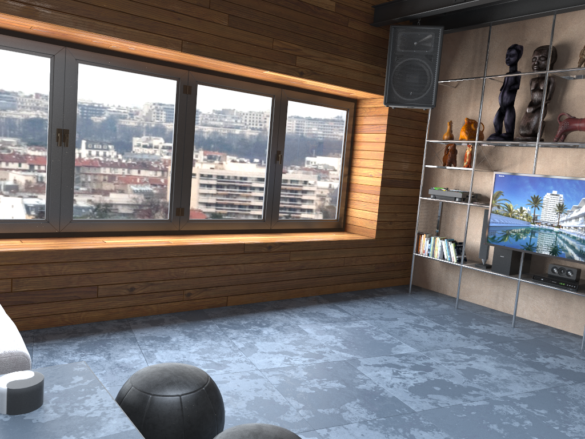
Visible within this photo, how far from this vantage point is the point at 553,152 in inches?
174

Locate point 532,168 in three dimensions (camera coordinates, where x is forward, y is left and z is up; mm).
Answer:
(4559, -2162, 451)

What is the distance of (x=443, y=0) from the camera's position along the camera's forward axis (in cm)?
415

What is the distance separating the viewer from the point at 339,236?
16.8ft

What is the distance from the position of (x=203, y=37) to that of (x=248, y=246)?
5.51ft

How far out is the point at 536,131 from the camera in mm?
4279

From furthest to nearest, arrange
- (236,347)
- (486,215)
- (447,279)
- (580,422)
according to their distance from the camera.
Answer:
(447,279)
(486,215)
(236,347)
(580,422)

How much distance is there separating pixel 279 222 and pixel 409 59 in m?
1.91

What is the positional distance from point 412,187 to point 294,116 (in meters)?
1.51

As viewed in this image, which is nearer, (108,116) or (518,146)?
(108,116)

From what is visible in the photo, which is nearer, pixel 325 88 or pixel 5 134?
pixel 5 134

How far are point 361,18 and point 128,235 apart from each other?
284 cm

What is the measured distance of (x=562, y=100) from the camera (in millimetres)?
4353

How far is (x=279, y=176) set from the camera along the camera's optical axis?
491 centimetres

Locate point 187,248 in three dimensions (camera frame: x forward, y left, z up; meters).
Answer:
(3.93, 0.81, -0.23)

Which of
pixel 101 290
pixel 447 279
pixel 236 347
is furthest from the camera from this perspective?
pixel 447 279

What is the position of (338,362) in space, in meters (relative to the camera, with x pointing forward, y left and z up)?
(3.21, -0.29, -0.91)

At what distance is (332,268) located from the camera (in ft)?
16.0

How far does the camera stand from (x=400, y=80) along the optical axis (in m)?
4.87

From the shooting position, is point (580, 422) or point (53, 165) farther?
point (53, 165)

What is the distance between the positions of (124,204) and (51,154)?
0.66m

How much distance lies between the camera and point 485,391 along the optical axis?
296cm

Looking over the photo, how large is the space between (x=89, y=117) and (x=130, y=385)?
2.65 metres
